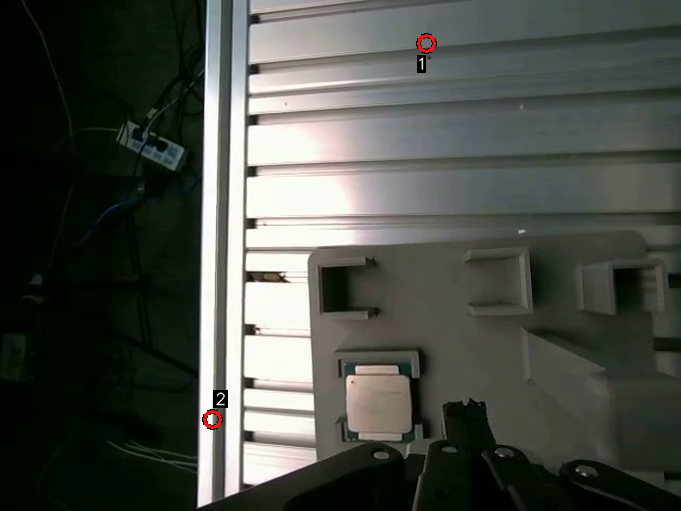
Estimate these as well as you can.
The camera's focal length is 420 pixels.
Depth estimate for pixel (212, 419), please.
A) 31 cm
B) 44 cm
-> A
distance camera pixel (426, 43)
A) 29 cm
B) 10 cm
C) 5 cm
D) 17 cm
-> A
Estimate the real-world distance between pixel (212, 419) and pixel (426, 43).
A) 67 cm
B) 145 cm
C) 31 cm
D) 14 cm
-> C
